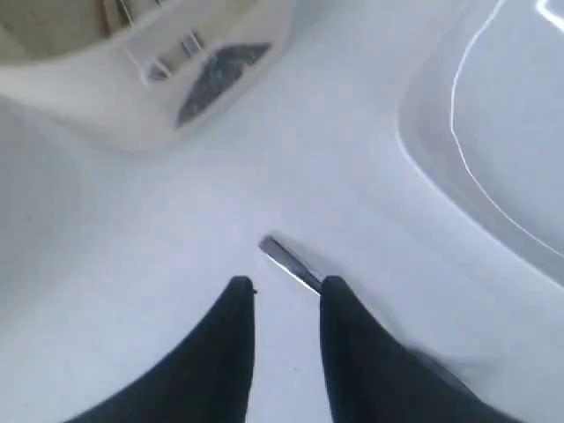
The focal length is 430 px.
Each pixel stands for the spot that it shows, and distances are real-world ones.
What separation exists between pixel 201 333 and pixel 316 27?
0.866 feet

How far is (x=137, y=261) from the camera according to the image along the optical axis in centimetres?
26.3

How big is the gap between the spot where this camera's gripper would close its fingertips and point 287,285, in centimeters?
14.5

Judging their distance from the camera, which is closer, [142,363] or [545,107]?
[142,363]

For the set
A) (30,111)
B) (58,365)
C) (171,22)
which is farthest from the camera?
(30,111)

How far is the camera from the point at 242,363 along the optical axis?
0.282ft

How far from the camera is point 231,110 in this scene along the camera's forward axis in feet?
0.94

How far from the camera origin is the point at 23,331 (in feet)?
0.83

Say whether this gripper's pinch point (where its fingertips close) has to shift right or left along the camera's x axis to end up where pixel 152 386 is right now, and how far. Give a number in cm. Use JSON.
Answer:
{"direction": "left", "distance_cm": 2.2}

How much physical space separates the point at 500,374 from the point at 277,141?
19.2 centimetres

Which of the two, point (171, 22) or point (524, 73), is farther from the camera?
point (524, 73)

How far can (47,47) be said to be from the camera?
0.929 ft

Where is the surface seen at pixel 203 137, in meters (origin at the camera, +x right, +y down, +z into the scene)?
(-0.051, -0.036, 0.283)

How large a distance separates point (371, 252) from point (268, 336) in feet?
0.26

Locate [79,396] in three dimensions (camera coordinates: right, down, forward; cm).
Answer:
(-11.3, 11.5, 24.6)

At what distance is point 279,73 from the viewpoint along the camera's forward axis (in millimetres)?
295

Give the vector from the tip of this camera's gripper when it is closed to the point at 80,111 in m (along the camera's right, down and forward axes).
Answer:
(-0.085, -0.065, 0.063)

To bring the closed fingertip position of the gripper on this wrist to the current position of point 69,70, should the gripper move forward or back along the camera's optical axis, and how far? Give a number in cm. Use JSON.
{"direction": "forward", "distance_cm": 2.7}

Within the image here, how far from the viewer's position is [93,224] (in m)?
0.27

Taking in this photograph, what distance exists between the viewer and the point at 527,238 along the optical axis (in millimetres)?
269

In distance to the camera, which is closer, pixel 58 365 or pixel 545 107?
pixel 58 365

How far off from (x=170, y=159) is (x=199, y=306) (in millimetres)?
94

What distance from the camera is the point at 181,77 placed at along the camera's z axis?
0.20 meters

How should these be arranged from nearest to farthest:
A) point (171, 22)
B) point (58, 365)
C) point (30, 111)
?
point (171, 22) < point (58, 365) < point (30, 111)

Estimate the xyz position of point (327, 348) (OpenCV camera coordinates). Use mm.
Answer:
(11, 35, 98)

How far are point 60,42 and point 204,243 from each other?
6.33 inches

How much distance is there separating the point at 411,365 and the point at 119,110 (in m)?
0.16
